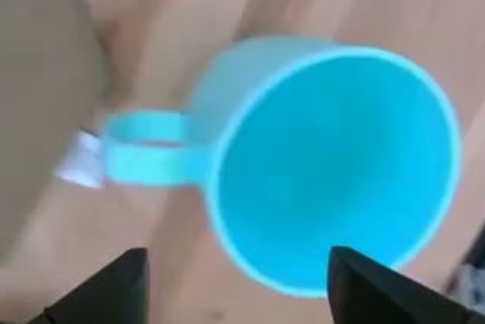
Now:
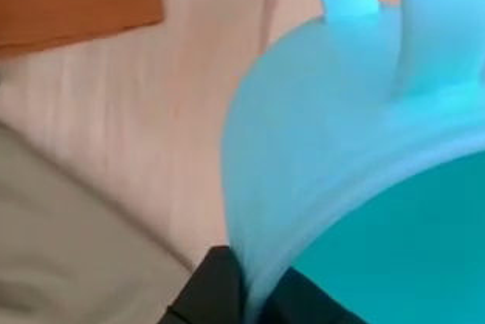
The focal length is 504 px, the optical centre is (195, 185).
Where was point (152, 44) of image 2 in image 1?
out of view
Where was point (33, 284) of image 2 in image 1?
out of view
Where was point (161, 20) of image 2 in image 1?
out of view
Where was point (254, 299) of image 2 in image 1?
on the gripper
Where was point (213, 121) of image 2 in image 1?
out of view
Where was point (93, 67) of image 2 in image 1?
out of view
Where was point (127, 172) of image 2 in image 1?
out of view
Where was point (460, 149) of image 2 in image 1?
moved
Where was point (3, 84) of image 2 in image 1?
out of view
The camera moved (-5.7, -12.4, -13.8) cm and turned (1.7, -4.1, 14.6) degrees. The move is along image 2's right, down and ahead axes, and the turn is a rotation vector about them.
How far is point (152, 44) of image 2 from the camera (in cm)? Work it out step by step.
Same point in image 1: out of view, so can't triangulate
Depth ≈ 30.7 cm
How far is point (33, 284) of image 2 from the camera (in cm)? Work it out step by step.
Same point in image 1: out of view, so can't triangulate
Depth ≈ 32.2 cm
